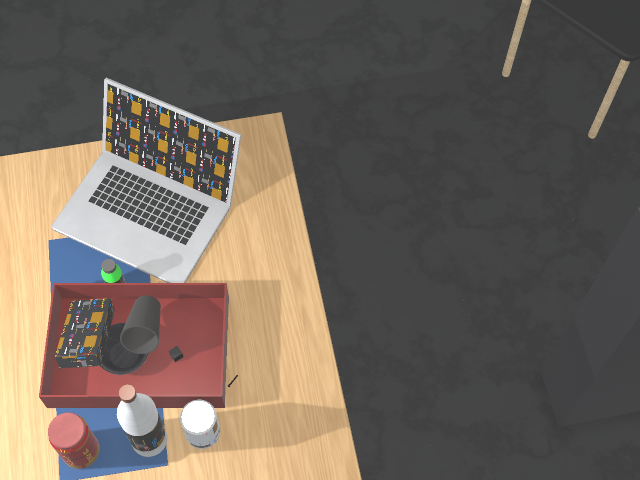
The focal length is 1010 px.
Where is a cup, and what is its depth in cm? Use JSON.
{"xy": [142, 326], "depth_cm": 211.3}
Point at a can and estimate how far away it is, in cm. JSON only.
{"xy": [200, 424], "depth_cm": 204.7}
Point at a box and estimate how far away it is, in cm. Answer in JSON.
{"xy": [85, 333], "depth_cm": 215.2}
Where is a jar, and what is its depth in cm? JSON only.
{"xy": [73, 440], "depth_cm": 198.7}
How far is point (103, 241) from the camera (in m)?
2.346
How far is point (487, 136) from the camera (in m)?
3.509
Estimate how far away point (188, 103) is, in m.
3.559
